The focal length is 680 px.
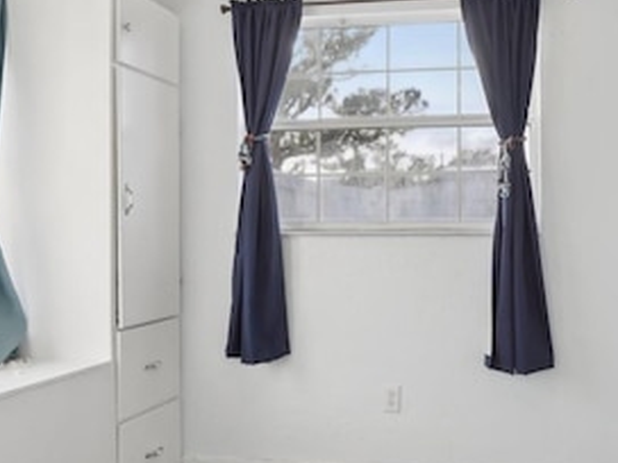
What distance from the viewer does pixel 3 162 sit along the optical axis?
10.2ft

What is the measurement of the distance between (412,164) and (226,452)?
1.64 metres

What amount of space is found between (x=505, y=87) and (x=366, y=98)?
2.28 feet

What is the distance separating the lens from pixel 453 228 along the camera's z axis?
9.89 feet

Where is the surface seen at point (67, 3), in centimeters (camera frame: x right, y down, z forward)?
(-94, -93, 304)

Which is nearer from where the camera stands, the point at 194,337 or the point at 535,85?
the point at 535,85

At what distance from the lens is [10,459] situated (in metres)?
2.50

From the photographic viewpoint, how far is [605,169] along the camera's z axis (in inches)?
109

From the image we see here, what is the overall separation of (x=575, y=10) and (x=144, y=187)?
205cm

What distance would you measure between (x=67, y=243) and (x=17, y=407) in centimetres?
73

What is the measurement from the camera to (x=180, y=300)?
3449mm

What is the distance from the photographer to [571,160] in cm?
281

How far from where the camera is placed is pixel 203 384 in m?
3.43

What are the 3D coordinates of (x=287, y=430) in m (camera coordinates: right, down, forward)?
(-0.08, 0.94, 3.28)

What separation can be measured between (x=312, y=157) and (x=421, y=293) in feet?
2.77

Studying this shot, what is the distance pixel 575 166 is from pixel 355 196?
1038 mm

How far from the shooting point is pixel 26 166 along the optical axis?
3.09m

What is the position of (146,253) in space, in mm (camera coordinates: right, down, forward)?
(-673, 96, 3183)

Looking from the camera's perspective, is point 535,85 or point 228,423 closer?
point 535,85

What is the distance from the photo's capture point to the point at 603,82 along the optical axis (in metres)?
2.76
